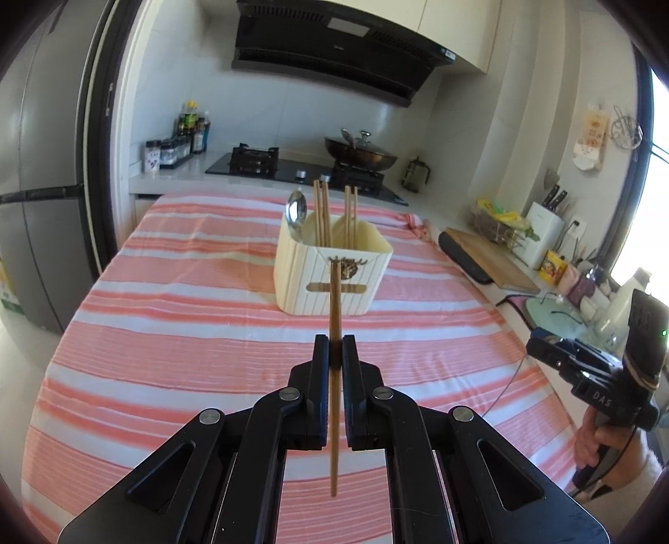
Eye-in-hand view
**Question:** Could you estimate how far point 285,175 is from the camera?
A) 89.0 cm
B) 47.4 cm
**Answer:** A) 89.0 cm

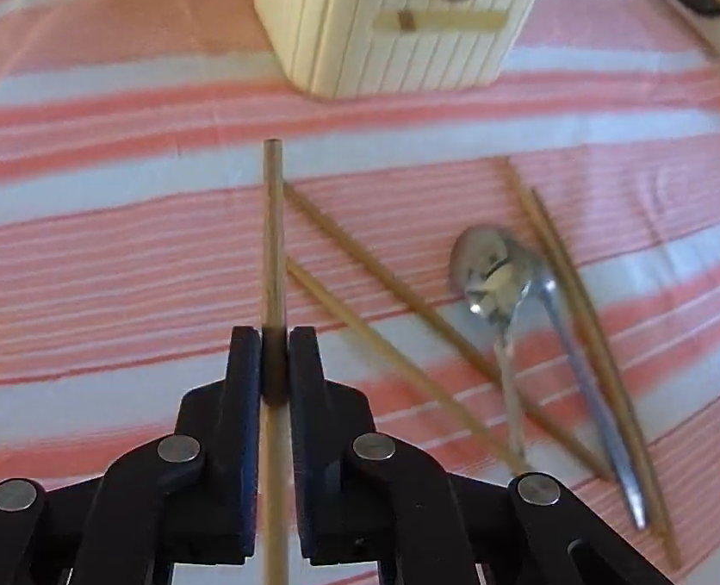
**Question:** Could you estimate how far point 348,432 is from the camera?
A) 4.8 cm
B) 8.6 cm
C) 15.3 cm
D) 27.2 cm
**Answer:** B) 8.6 cm

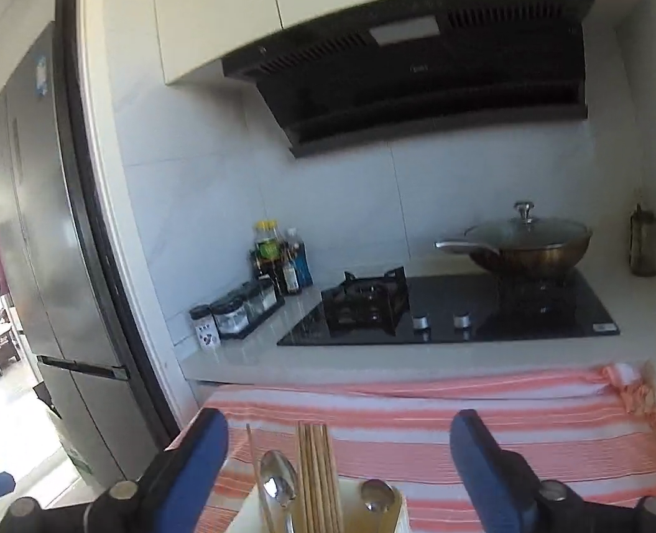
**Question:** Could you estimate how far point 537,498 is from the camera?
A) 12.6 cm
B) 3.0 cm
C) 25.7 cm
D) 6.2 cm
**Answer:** D) 6.2 cm

